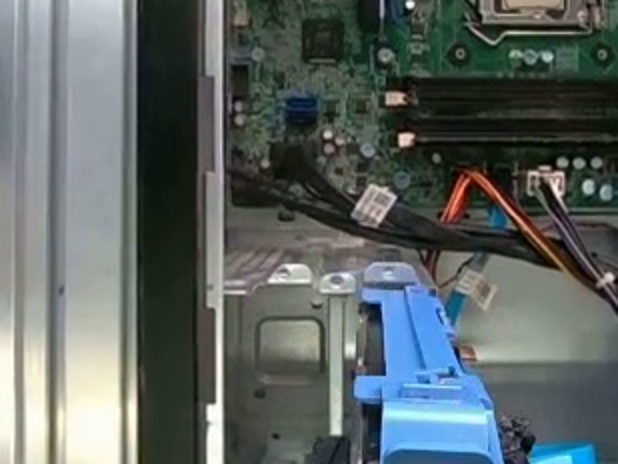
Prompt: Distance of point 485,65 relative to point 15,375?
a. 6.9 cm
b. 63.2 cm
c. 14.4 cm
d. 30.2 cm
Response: d.

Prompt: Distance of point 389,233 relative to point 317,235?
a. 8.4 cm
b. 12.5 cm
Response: a.

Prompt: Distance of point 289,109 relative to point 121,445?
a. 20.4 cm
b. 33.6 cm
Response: a.

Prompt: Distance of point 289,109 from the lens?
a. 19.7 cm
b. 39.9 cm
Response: b.

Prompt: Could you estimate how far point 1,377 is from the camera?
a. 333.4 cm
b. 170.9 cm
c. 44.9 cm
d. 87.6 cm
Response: c.

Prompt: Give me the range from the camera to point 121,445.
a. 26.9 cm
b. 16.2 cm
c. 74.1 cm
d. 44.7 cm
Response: d.

